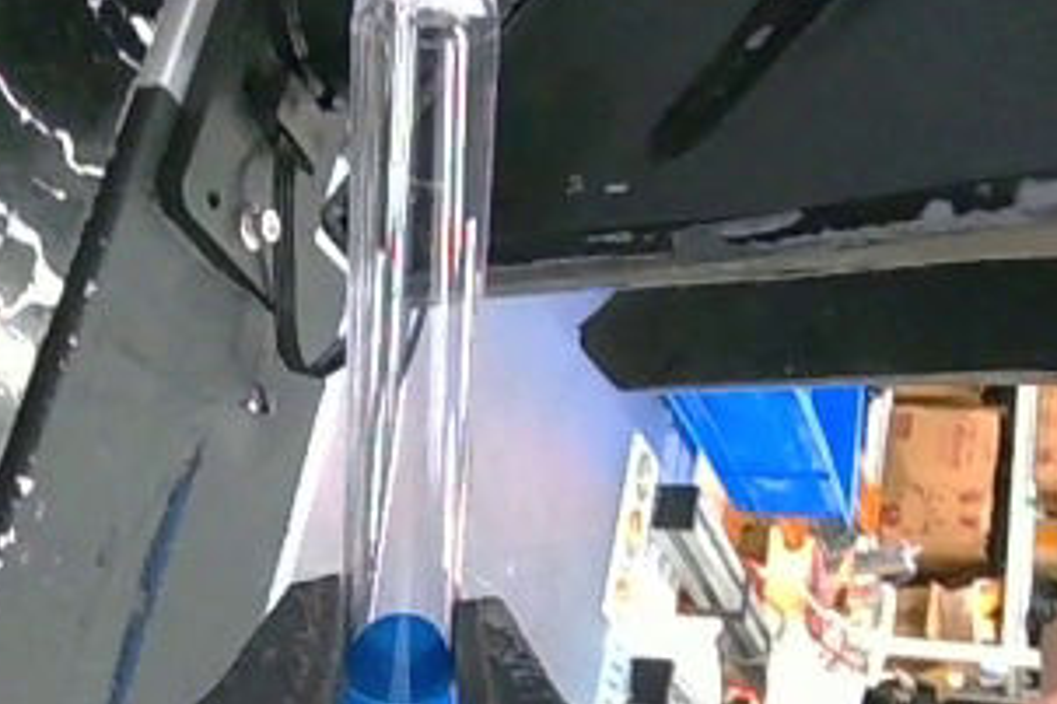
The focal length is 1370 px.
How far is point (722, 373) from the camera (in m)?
0.211
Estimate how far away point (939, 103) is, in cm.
11.2
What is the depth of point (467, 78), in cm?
12.4
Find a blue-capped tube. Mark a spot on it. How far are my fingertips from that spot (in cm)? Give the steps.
Where the fingertips would meet: pixel (407, 617), depth ≈ 14.9 cm
Blue-capped tube: pixel (425, 22), depth ≈ 12.0 cm
Forward = object depth - fingertip depth = 12.0 - 14.9 = -2.9 cm
Right of the fingertips ≈ 0.2 cm
Down from the fingertips ≈ -5.6 cm
Straight-line distance = sqrt(forward^2 + right^2 + down^2) = sqrt((-2.9)^2 + 0.2^2 + (-5.6)^2) = 6.3 cm
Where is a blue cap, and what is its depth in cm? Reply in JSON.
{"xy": [400, 691], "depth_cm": 13.9}
